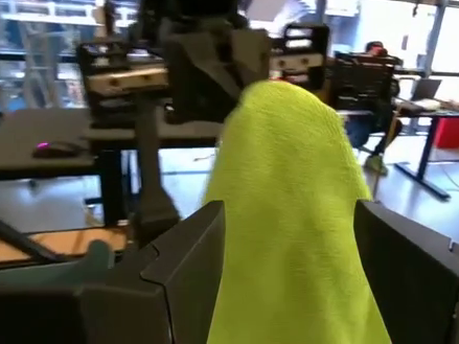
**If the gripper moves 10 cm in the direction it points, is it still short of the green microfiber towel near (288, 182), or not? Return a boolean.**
False

